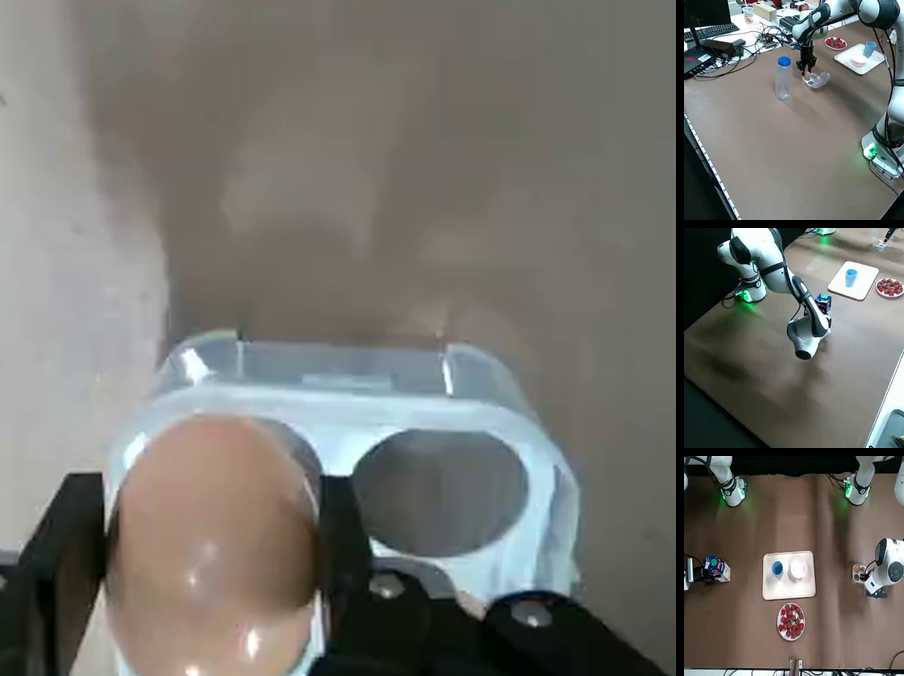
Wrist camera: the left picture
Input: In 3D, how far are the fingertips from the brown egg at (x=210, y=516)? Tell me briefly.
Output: It measures 18 millimeters.
